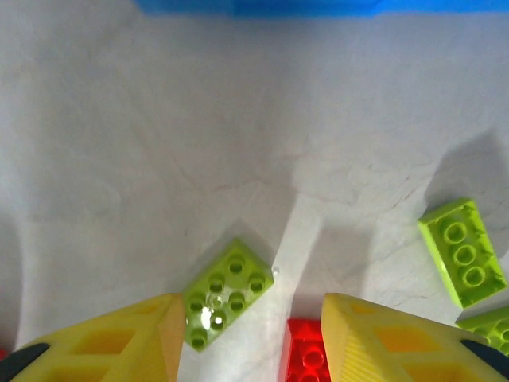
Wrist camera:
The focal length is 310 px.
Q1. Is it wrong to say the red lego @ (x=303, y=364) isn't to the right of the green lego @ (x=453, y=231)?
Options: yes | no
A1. no

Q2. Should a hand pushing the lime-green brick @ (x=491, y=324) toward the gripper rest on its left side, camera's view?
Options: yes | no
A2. no

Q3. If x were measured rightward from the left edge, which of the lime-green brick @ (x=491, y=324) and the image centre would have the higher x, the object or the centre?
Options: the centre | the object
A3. the object

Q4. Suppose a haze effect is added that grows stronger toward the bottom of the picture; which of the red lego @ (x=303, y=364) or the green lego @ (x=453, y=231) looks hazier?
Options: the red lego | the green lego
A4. the red lego

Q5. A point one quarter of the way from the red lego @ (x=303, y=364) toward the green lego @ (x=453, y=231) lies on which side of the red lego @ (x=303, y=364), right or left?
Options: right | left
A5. right

